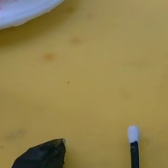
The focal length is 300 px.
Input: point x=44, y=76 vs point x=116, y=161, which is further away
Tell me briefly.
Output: Farther: point x=44, y=76
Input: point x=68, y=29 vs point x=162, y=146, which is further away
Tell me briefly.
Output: Farther: point x=68, y=29
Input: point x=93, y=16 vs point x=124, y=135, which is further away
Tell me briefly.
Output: Farther: point x=93, y=16
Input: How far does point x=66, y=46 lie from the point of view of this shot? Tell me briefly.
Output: 15.7 centimetres.
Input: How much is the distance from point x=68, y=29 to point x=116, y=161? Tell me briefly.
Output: They're about 9.0 centimetres apart.
